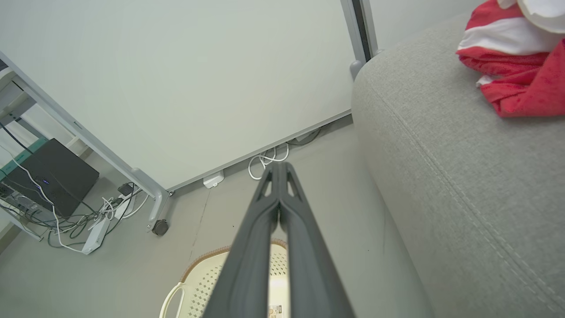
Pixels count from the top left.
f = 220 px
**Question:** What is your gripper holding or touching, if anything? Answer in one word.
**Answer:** Nothing

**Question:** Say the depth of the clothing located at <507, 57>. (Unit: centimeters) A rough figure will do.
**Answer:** I'd say 19 centimetres.

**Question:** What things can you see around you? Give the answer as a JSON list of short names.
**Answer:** ["grey sofa", "red and white fabric", "cream basket", "white panel", "black box-shaped object", "cables", "power strip", "metal frame with caster wheel", "grey floor"]

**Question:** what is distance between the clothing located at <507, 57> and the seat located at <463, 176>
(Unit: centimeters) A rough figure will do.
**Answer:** Best guess: 13 centimetres.

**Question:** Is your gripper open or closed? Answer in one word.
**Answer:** Closed

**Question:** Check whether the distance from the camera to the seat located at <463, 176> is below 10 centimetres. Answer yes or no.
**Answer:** no

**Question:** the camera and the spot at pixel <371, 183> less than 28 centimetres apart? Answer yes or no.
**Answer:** no

